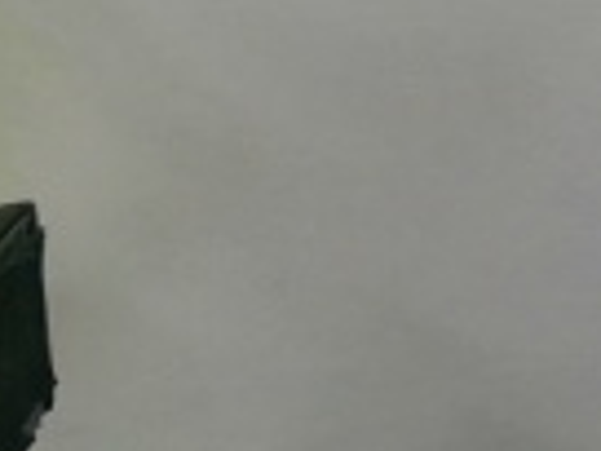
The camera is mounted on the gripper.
what depth is the spot at column 567, row 439 at
Report lengths in inches. Leave out the unit.
=> 5.5
Is it more than 20 inches from the camera to the spot at column 2, row 179? Answer yes or no.
=> No.
Distance of the spot at column 262, row 369 relative to the spot at column 333, row 6? Report lengths in inches. Leave out the unit.
=> 3.0
Please tell me the depth of the spot at column 307, row 263 as seen from the camera. Report lengths in inches. Leave out the unit.
=> 6.2
Depth of the spot at column 333, row 6 from the viewer? Report lengths in inches. Leave out the unit.
=> 7.3
Along the viewing direction, how far away is the spot at column 262, row 369? Report lengths in inches. Leave out the unit.
=> 5.9
What's the depth of the spot at column 148, row 386 in this frame? Report lengths in inches. Leave out the unit.
=> 5.9
